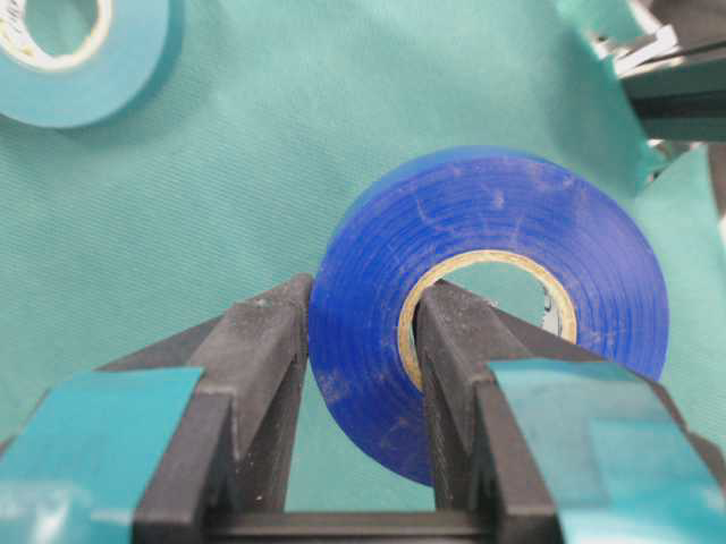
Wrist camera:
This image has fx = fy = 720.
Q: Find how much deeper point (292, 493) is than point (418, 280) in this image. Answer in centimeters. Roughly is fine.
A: approximately 13 centimeters
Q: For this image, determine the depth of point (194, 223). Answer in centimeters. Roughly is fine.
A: approximately 24 centimeters
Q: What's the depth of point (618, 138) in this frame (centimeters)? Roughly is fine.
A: approximately 23 centimeters
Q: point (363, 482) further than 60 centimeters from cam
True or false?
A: false
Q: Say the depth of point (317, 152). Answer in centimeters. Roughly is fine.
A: approximately 24 centimeters
